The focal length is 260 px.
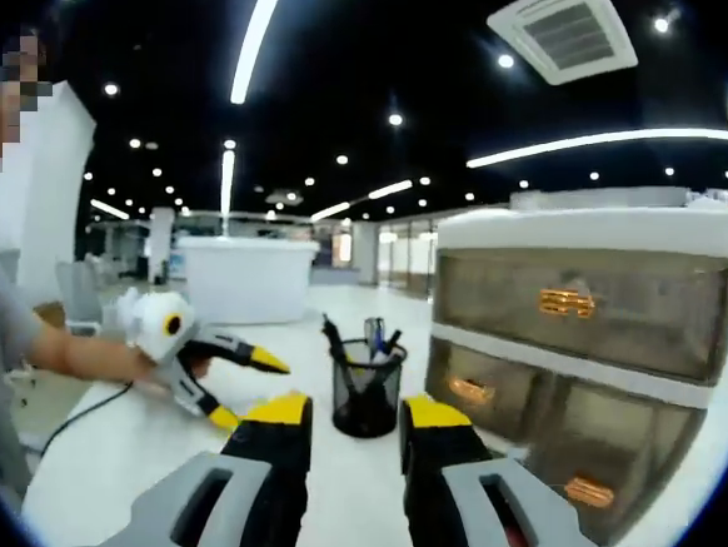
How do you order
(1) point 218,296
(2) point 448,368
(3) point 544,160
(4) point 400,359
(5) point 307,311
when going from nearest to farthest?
(2) point 448,368, (4) point 400,359, (1) point 218,296, (5) point 307,311, (3) point 544,160

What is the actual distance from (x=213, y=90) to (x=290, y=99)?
92.3cm

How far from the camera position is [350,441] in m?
0.25

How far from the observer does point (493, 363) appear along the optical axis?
0.503 ft

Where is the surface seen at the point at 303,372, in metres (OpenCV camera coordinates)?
(-0.106, 0.173, 0.432)

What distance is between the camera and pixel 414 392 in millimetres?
375

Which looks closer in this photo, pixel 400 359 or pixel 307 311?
pixel 400 359

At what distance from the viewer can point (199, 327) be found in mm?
273

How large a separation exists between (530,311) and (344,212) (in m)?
5.70

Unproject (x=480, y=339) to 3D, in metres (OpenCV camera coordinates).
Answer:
(0.079, 0.045, 0.162)

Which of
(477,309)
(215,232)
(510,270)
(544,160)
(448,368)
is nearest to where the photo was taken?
(510,270)

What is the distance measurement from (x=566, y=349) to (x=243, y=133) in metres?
4.00

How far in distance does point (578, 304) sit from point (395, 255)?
5.77 meters

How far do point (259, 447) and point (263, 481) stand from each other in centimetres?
1.6

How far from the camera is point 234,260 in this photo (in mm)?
647

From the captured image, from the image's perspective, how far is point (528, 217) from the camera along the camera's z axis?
13.1cm

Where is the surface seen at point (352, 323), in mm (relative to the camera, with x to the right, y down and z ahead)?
(-37, 157, 821)

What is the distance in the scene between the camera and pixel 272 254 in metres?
0.69

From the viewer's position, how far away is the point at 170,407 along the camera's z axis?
24.8cm

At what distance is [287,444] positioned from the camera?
0.209ft

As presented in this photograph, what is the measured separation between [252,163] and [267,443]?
4.83 meters

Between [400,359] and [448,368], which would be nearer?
[448,368]

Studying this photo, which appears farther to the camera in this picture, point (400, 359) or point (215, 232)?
point (215, 232)
